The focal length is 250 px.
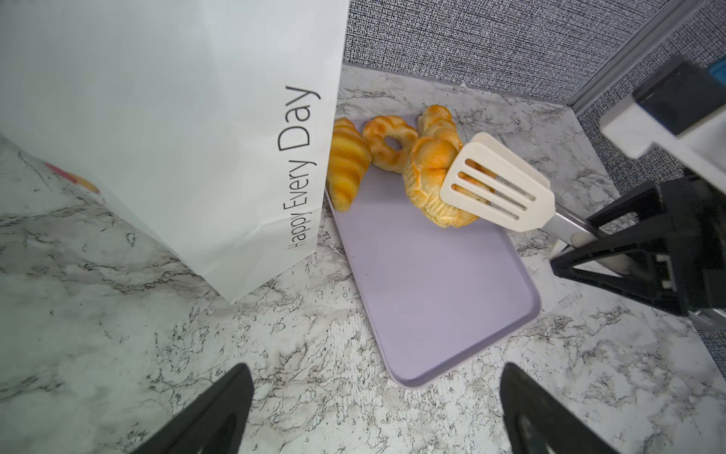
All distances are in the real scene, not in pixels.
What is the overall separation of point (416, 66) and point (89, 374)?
2.205 feet

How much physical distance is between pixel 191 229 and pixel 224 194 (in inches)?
1.06

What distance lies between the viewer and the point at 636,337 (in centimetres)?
42.6

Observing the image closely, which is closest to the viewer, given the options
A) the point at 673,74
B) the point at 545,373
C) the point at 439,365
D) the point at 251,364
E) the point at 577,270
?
the point at 673,74

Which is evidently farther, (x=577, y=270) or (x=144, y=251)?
(x=144, y=251)

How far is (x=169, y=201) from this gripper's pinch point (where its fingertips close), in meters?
0.122

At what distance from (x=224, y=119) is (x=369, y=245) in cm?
25.8

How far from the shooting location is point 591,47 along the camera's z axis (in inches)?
23.30

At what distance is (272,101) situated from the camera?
0.122 meters

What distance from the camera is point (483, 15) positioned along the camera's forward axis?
0.505 metres

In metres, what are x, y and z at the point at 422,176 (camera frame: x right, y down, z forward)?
(0.044, -0.046, 0.225)

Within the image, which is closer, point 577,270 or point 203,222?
point 203,222

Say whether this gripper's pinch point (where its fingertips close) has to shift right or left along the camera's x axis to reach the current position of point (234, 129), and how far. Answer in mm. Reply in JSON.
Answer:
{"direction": "left", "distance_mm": 65}

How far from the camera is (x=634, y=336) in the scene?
42.6cm

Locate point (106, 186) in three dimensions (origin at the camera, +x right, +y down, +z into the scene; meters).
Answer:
(-0.106, -0.017, 0.100)

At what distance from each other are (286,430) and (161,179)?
251 millimetres

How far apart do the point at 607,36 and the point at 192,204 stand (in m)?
0.867

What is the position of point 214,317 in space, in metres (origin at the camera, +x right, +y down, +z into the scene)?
(-0.172, 0.087, 0.274)

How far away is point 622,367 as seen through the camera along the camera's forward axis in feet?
1.292

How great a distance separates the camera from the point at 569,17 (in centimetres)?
53.2

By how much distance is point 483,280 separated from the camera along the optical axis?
0.383m

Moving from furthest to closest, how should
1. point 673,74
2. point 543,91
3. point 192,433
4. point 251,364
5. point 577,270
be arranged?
point 543,91
point 251,364
point 577,270
point 673,74
point 192,433

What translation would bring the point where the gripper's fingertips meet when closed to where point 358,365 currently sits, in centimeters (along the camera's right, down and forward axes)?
(-1.8, 9.3, 20.0)

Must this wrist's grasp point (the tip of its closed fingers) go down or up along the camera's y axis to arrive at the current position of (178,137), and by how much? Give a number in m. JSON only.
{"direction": "up", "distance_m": 0.088}

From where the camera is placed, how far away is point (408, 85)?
0.526 meters

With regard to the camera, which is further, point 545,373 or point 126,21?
point 545,373

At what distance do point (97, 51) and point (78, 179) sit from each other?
53 mm
